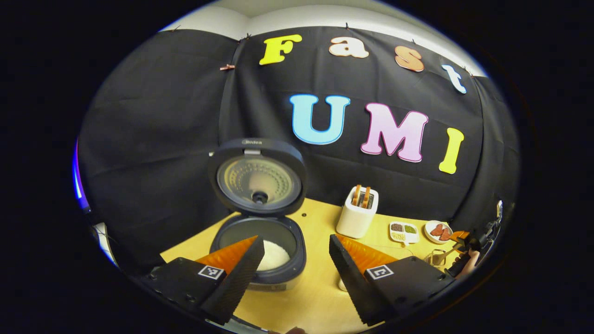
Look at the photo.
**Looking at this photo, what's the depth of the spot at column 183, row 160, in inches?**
27.3

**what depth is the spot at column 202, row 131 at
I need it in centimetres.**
77.6

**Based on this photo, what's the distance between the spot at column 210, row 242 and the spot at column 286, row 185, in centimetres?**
39.4

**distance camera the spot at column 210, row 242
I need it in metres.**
0.409

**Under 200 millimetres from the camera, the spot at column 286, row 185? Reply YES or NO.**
NO.

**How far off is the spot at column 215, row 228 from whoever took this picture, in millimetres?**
490

